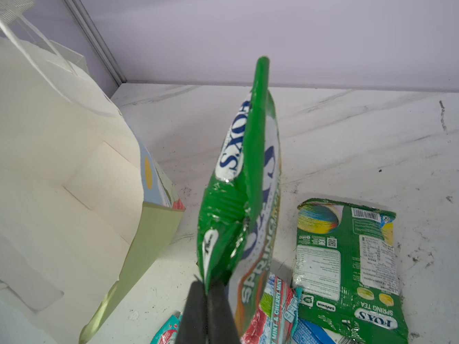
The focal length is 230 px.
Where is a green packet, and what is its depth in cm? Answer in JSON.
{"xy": [345, 271], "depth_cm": 30.2}
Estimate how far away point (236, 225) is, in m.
0.090
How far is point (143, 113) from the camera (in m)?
0.675
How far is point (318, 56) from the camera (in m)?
0.510
